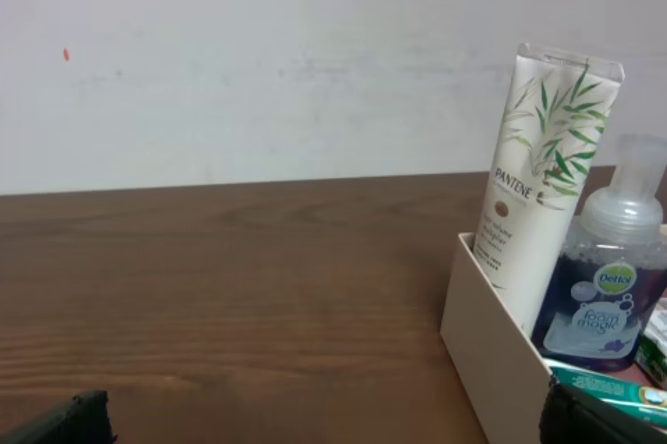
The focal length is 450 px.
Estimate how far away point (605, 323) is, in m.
0.297
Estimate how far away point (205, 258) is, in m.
0.456
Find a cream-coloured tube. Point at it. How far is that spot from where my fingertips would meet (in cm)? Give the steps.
Where the fingertips would meet: at (313, 409), depth ≈ 9.5 cm
Cream-coloured tube: at (563, 88), depth ≈ 22.0 cm
Ahead = object depth − fingertip depth = 22.0 − 9.5 = 12.5 cm
Right of the fingertips ≈ 12.1 cm
Down from the fingertips ≈ -11.3 cm
Distance = √(ahead² + right² + down²) = √(12.5² + 12.1² + (-11.3)²) = 20.7 cm
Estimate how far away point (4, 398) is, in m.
0.306
